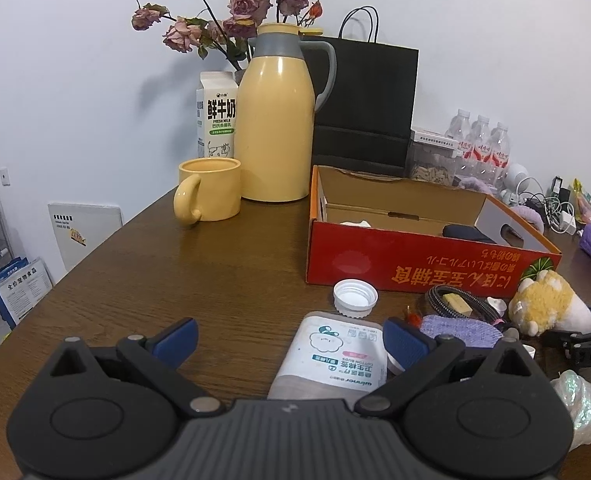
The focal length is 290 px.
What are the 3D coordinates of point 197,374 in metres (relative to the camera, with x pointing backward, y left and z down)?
(-0.182, 0.069, 0.095)

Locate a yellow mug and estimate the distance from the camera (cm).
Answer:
[209,189], 38.0 cm

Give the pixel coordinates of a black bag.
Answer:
(364, 105)

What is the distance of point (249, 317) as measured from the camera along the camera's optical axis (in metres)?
0.241

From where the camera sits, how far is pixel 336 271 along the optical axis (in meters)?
0.276

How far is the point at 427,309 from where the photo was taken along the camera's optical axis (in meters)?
0.259

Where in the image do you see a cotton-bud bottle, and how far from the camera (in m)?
[339, 358], 0.152 m

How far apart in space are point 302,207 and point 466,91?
0.538 m

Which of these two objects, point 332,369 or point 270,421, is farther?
point 332,369

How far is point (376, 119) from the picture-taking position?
53.9 cm

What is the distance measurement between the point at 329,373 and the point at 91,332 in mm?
203

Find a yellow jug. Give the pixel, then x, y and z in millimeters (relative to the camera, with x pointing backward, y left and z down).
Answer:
[277, 121], at (-423, 27, -184)

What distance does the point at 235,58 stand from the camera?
0.504m

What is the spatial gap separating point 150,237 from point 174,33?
363mm

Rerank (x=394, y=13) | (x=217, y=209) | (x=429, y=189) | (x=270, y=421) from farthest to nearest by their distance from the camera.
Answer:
(x=394, y=13) > (x=429, y=189) > (x=217, y=209) > (x=270, y=421)

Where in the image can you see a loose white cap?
[354, 294]

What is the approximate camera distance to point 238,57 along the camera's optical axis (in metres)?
0.505

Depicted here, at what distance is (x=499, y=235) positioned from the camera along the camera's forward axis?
0.390m

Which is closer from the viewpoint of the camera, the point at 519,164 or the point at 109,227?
the point at 519,164

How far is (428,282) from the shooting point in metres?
0.274

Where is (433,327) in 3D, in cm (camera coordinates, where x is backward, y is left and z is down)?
(-18.7, -10.0, 6.2)

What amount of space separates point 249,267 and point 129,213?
2.348 feet

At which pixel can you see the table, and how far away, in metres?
(156,284), 0.269 metres
